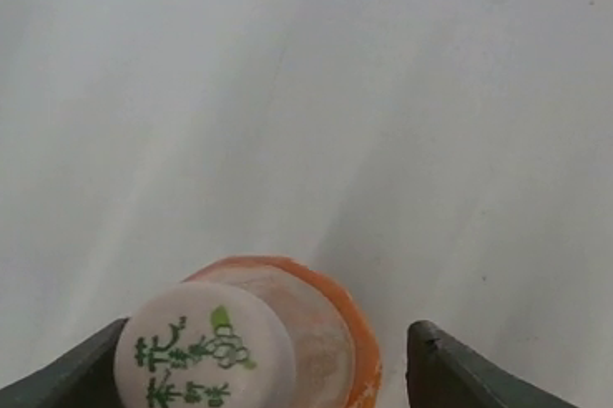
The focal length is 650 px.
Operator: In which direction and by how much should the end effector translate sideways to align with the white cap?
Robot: 1.1 centimeters to the left.
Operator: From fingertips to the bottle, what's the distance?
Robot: 4.1 centimeters.
